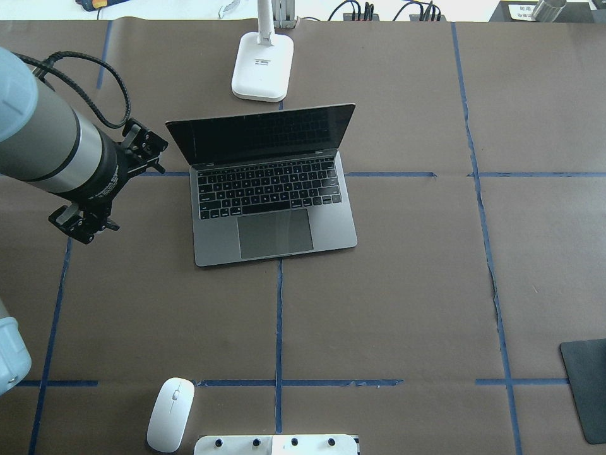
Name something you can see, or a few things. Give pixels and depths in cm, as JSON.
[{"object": "grey laptop", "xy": [230, 159], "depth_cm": 89.5}, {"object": "metal cup", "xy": [548, 11], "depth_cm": 107.9}, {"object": "white desk lamp", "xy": [262, 69], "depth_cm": 96.5}]
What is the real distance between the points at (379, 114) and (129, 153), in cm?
61.9
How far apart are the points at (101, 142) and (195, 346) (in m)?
0.465
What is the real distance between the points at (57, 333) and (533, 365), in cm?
83.9
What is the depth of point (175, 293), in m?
0.808
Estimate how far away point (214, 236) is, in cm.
83.9
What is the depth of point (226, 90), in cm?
97.1
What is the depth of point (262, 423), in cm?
73.5
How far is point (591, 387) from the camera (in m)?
0.760
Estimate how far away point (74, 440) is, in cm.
71.8
